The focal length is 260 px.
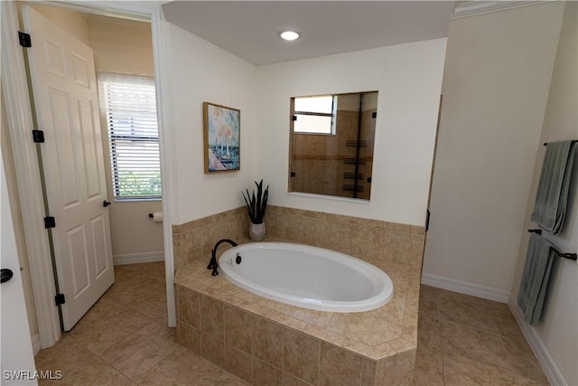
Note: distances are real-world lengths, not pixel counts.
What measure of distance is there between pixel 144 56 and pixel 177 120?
1673 mm

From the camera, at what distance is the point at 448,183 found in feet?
9.08

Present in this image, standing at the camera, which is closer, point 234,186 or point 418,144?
point 418,144

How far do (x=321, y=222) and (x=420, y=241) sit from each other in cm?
90

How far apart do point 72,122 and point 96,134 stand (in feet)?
1.08

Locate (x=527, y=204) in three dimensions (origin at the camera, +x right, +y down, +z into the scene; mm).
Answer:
(2299, 113, 2490)

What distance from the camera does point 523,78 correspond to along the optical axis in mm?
2383

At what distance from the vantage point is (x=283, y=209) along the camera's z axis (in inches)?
111

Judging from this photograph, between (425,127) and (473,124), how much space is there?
0.91m

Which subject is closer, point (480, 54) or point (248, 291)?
point (248, 291)

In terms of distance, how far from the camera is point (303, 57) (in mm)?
2445

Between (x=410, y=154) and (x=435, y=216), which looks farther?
(x=435, y=216)

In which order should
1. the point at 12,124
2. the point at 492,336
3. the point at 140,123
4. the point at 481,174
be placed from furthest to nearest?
1. the point at 140,123
2. the point at 481,174
3. the point at 492,336
4. the point at 12,124

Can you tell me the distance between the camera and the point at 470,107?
8.48 feet

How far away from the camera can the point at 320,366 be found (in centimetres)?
144

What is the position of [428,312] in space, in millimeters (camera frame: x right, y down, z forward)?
(1348, 1152, 2500)

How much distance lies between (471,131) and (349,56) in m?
1.48

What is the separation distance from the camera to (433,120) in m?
2.06

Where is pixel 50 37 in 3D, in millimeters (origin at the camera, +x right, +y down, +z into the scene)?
(-1721, -1119, 1864)

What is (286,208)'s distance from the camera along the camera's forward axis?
280 centimetres

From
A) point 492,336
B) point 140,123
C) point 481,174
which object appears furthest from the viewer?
point 140,123

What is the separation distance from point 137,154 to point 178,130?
154cm

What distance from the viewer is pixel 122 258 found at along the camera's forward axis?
329 centimetres
